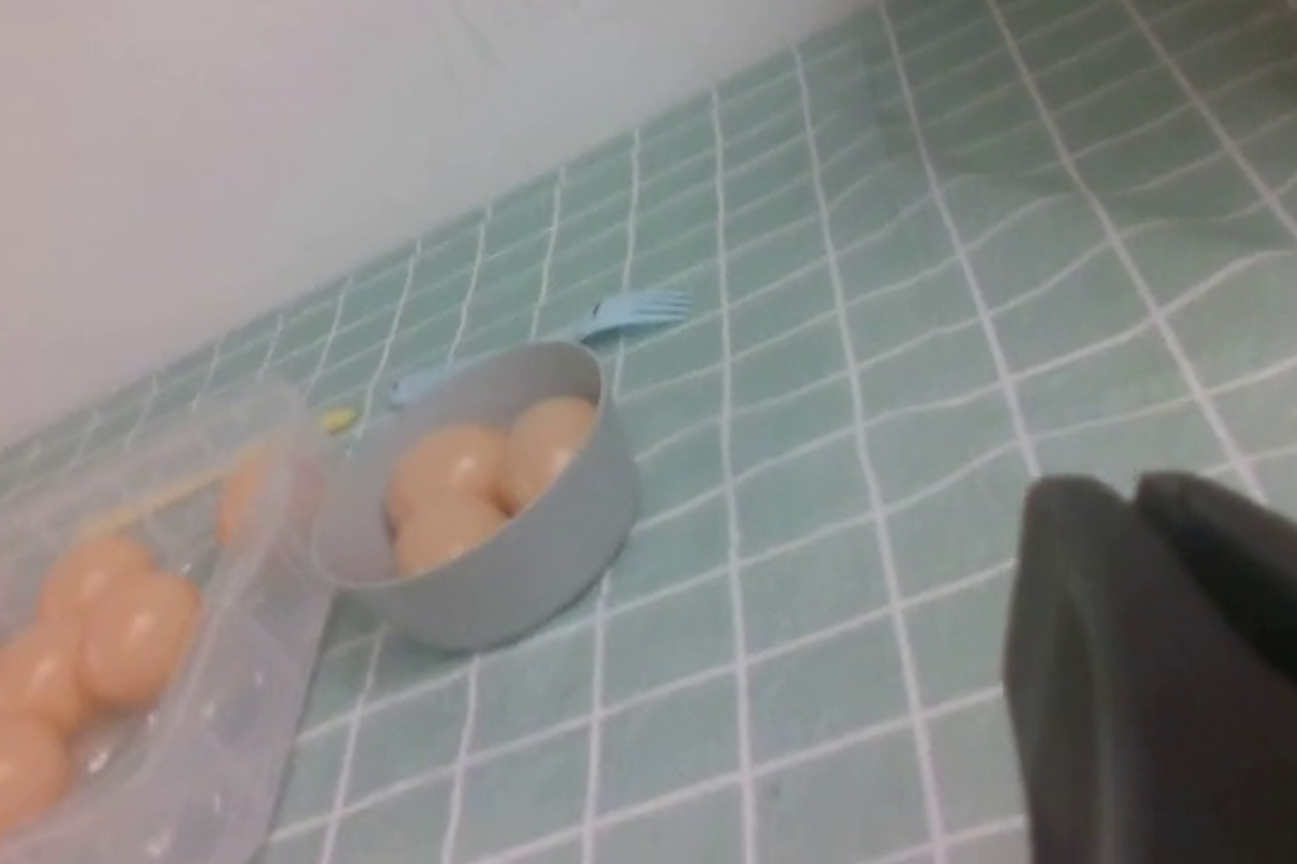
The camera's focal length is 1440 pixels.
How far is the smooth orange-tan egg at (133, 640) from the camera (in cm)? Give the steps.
Real size ≈ 5.2 cm
Endpoints: (109, 703), (161, 572)
Size in the image = √((161 - 109)² + (703 - 572)²) = 141 px
Distance = focal length × real size / size in the image = 1440 × 5.2 / 141 = 53.1 cm
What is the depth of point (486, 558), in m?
0.452
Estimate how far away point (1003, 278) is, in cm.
49.4
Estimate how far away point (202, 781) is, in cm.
44.2
